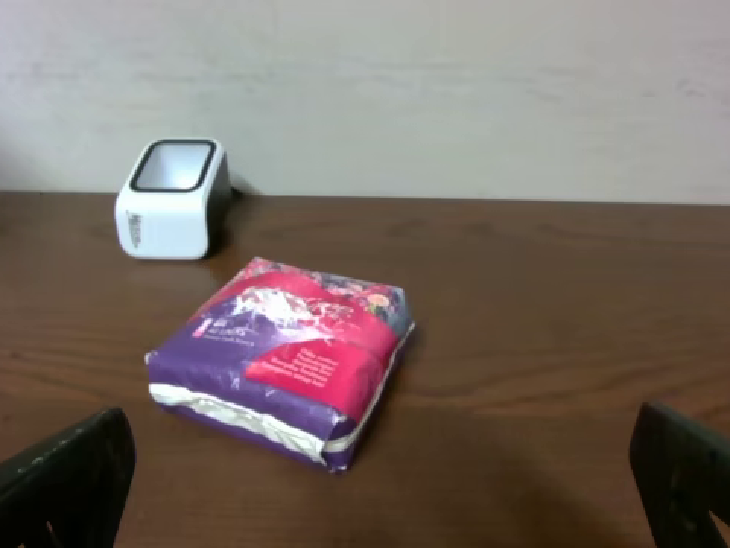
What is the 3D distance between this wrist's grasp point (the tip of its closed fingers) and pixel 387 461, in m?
0.201

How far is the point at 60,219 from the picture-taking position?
56.1 cm

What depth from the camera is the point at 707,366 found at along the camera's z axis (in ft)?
1.131

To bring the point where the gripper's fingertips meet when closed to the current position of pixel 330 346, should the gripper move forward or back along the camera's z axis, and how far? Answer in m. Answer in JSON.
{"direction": "forward", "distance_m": 0.181}

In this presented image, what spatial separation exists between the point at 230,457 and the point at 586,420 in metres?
0.217

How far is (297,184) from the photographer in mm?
605

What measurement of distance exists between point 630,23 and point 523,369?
0.385 meters

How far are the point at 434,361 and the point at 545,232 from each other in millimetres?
244

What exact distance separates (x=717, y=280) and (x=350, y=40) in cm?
42.6

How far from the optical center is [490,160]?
0.571 m

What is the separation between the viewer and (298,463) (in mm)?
282

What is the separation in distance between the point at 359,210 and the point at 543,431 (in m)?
0.341

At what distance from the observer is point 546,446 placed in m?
0.289

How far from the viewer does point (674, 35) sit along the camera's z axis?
0.490 metres

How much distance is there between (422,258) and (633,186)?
0.294 metres

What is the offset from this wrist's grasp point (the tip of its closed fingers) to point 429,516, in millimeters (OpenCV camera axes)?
(31, 90, 158)

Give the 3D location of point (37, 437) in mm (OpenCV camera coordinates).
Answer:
(-198, 99, 300)

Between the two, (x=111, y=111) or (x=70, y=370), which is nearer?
(x=70, y=370)

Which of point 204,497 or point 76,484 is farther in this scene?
point 204,497

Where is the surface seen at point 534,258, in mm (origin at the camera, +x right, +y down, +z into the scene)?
(165, -16, 474)

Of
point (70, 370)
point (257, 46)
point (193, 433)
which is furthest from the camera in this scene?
point (257, 46)

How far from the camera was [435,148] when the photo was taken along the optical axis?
0.569 metres

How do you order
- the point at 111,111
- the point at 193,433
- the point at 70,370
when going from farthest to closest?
the point at 111,111
the point at 70,370
the point at 193,433

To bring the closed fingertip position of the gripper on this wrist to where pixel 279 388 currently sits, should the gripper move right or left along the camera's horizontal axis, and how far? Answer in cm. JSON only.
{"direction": "left", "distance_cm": 4.7}

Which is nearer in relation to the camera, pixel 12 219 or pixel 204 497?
pixel 204 497

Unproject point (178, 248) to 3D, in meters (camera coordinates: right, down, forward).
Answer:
(-0.176, -0.024, 0.469)

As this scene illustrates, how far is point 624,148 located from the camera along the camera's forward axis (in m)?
0.552
